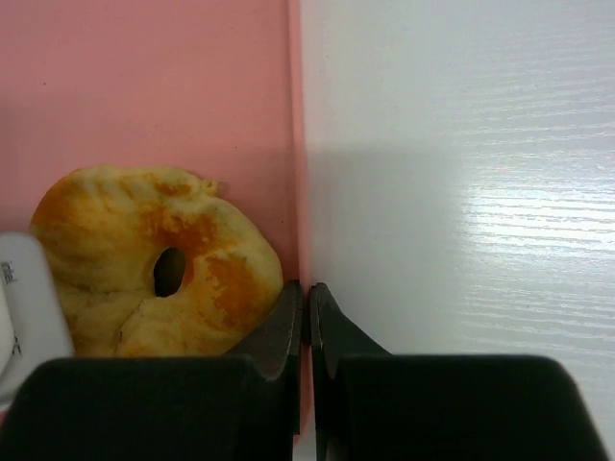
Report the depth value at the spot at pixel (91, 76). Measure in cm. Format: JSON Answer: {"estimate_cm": 16.2}
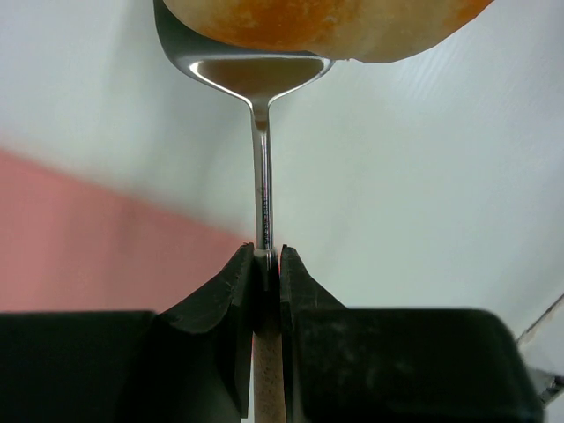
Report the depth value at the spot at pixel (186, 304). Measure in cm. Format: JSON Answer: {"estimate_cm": 8.5}
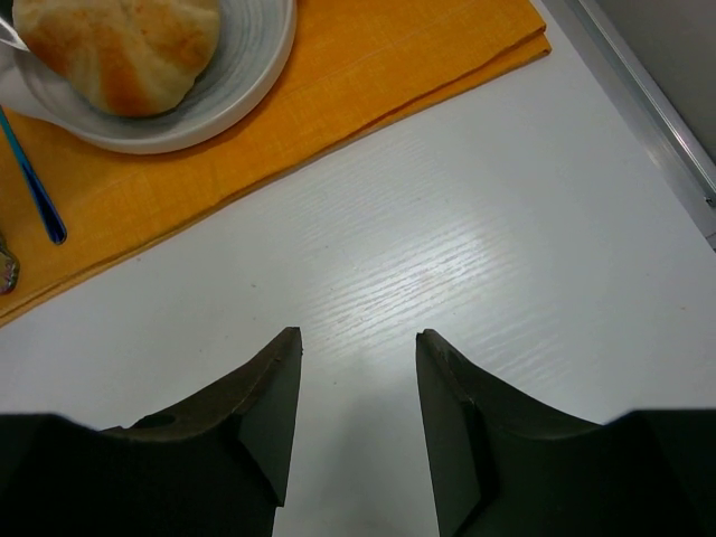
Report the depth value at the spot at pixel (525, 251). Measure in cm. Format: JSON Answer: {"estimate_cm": 26.2}
